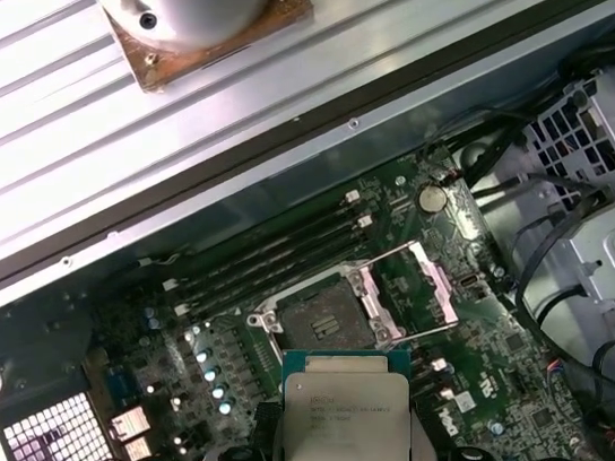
Q: How far does the cpu cover at pixel column 418, row 294 lie from the point of view of this shot?
(a) 33 cm
(b) 61 cm
A: a
Q: So how far away from us is pixel column 257, row 201 in this picture?
(a) 265 cm
(b) 59 cm
(c) 28 cm
(d) 125 cm
A: c
Q: the depth at pixel column 63, row 429?
(a) 13 cm
(b) 9 cm
(c) 27 cm
(d) 18 cm
A: c
Q: I'd like the distance from the camera to pixel column 327, row 313.
(a) 119 cm
(b) 225 cm
(c) 33 cm
(d) 63 cm
A: c
Q: Between pixel column 470, row 381 and pixel column 55, row 133, which is nearer the lens?
(a) pixel column 55, row 133
(b) pixel column 470, row 381
A: b
Q: how about pixel column 10, row 2, is it farther than 20 cm from the camera
(a) No
(b) Yes
A: b
Q: Tell me the distance from the viewpoint to pixel column 22, row 167.
(a) 38 cm
(b) 75 cm
A: a
Q: how far away is pixel column 63, row 429 from the cpu cover at pixel column 418, row 294
(a) 203 cm
(b) 50 cm
(c) 25 cm
(d) 101 cm
A: c
